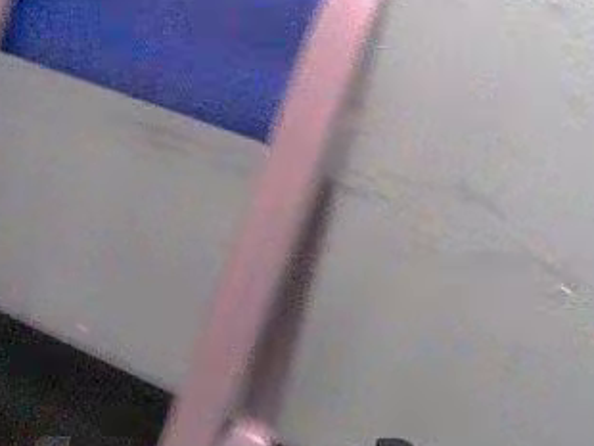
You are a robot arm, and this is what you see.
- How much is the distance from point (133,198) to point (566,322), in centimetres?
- Roughly 25.4 cm
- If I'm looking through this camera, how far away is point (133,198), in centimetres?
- Roughly 46.4 cm
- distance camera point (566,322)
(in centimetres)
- Roughly 41.1 cm
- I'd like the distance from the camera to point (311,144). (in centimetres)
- Roughly 28.9 cm
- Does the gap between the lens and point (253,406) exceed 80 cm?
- No
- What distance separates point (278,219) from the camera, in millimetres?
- Roughly 292 mm
